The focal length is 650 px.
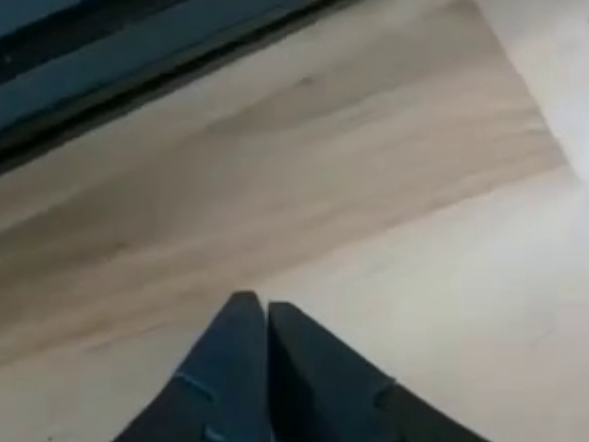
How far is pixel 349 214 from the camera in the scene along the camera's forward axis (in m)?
0.109

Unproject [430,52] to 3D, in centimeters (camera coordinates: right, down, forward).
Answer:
(2.4, -3.0, 11.7)

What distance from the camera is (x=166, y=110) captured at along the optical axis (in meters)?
0.102

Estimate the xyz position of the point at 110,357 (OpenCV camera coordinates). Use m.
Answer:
(-0.028, 0.021, 0.095)

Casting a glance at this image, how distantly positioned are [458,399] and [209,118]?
0.062 m

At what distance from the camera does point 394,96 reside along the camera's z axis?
4.50 inches

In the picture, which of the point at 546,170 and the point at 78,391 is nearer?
the point at 78,391

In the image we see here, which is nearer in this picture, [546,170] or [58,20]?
[58,20]

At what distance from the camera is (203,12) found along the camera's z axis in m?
0.096

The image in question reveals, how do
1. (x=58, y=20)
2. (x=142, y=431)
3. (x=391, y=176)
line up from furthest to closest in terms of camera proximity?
1. (x=391, y=176)
2. (x=58, y=20)
3. (x=142, y=431)

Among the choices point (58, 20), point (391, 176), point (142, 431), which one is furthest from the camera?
point (391, 176)

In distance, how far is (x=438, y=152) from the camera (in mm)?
115

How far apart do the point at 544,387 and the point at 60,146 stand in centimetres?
9.0

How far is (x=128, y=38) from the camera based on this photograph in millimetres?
91

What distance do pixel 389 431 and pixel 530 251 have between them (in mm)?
63

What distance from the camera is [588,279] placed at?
12.1 cm

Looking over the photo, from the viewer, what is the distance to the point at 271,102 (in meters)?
0.107

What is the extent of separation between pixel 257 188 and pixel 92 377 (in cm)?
3.9

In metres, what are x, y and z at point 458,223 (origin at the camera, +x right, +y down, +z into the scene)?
(0.028, 0.001, 0.115)

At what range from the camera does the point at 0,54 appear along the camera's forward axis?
83mm

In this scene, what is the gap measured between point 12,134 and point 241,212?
0.037 m
